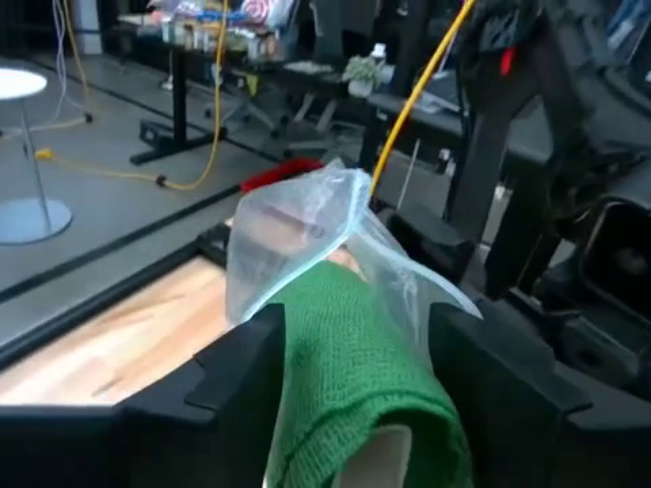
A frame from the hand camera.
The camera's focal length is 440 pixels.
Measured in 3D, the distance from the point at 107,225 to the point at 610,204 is 2.30 m.
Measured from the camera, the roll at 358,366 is 0.09 m away.
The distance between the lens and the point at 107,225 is 2.12 m.
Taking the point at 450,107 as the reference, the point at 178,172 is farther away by 1.89 m.
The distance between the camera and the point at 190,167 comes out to 2.83 m.
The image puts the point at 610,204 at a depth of 0.14 m.
